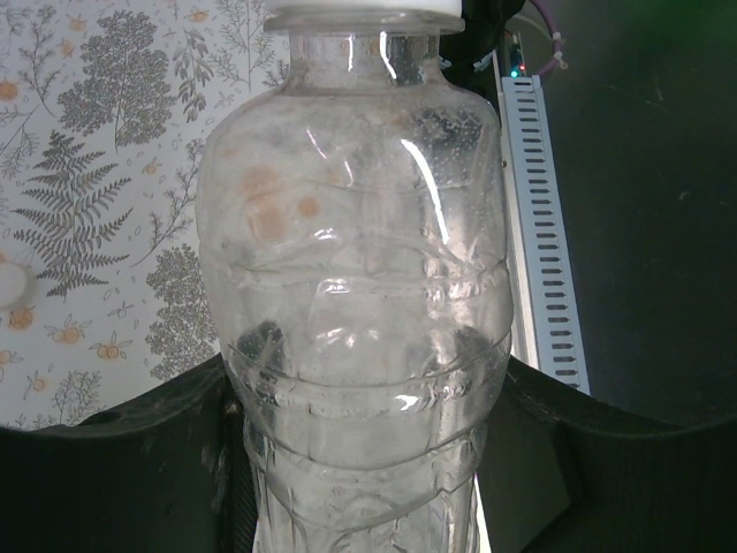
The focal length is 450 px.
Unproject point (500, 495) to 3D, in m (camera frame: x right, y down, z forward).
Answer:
(0.030, 0.049, 0.100)

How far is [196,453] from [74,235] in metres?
0.377

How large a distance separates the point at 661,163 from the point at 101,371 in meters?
0.539

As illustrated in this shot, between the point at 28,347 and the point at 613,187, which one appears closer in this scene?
the point at 28,347

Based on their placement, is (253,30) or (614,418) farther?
(253,30)

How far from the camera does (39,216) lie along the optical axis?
386 mm

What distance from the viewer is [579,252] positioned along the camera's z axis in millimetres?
407

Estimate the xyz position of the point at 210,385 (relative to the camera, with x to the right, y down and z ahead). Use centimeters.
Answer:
(-3.2, 2.2, 9.3)

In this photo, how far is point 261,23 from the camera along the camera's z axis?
45.5 centimetres

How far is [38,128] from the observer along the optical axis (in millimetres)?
408

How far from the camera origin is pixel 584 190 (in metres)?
0.424

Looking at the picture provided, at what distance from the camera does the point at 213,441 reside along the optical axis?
0.091 meters

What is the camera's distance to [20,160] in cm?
39.9

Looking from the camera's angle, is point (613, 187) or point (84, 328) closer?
point (84, 328)

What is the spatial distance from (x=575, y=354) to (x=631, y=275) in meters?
0.094

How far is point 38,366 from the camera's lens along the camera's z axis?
35.2 cm

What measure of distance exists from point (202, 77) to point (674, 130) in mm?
471
